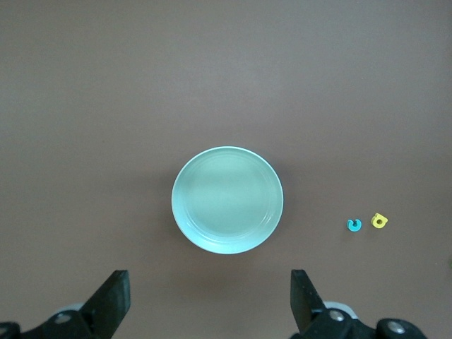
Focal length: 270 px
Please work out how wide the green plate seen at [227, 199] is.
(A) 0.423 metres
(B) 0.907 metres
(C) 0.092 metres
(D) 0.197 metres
D
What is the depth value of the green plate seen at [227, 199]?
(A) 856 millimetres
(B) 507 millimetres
B
